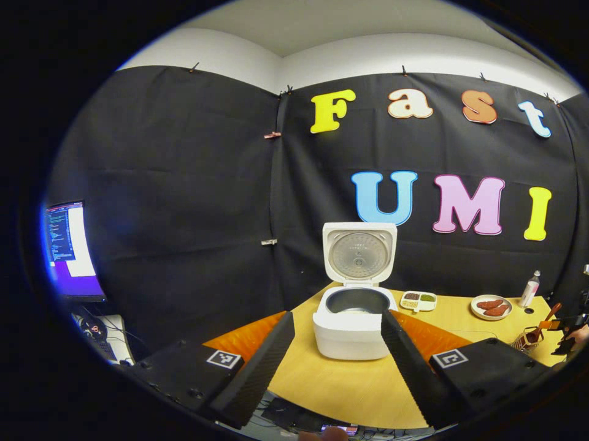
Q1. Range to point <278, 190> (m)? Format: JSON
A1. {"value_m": 1.201}

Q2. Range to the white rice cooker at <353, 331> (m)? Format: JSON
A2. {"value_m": 0.370}

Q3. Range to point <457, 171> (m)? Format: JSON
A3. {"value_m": 0.617}

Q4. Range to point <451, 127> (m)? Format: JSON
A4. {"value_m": 0.590}

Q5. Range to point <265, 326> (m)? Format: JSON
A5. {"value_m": 0.119}

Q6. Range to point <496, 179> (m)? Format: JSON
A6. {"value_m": 0.479}

